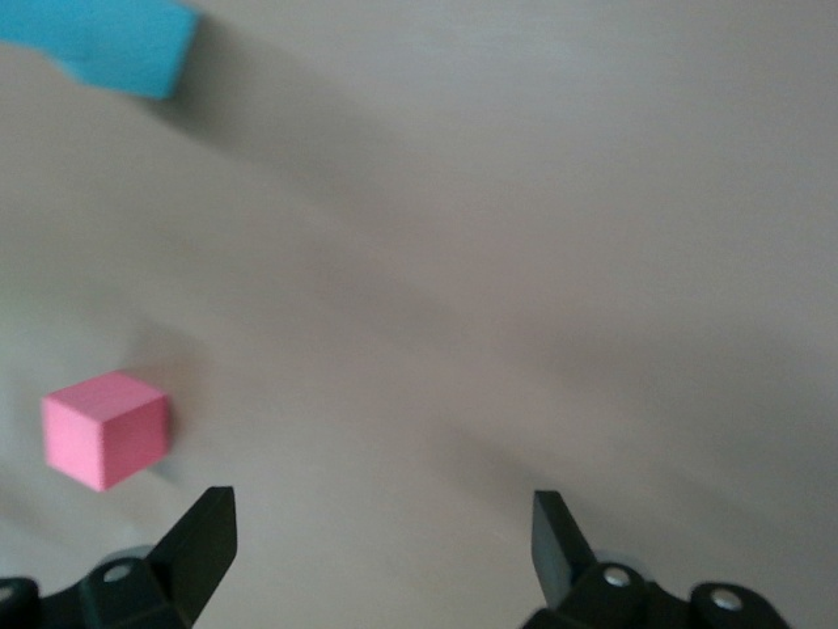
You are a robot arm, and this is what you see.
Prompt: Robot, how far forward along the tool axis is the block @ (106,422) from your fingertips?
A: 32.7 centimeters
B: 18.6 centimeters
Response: B

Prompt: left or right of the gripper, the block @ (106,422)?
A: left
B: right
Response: A

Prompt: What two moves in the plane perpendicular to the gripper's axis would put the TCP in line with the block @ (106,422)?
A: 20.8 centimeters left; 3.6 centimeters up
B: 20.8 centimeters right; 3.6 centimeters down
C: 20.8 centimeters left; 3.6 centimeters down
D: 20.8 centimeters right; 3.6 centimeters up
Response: C

